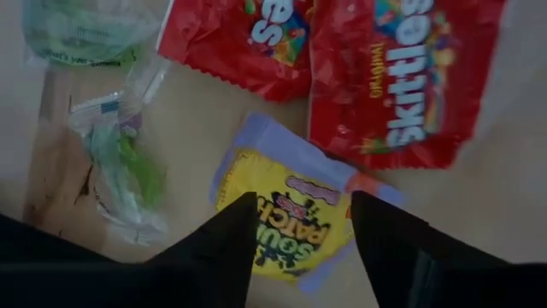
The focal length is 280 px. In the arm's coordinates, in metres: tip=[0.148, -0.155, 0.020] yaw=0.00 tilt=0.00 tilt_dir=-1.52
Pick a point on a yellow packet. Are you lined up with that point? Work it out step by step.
Yellow packet: pixel (286, 224)
Where the gripper would land: (300, 200)
Error right in the picture ~ -0.005 m
Error up in the picture ~ -0.011 m
Picture right, in the arm's axes = (cos(yaw), sin(yaw)) = (cos(0.00), sin(0.00)) = (1.000, 0.000)
Picture up, in the arm's axes = (-sin(yaw), cos(yaw)) = (0.000, 1.000)
Move = error right * picture right + error up * picture up = -0.005 * (1.000, 0.000) + (-0.011) * (0.000, 1.000) = (-0.005, -0.011) m
Target = tip + move = (0.148, -0.155) + (-0.005, -0.011) = (0.143, -0.166) m
Distance to move = sqrt((-0.005)**2 + (-0.011)**2) = 0.012 m
Lined up (within 0.02 m)? 0.012 < 0.02, so yes
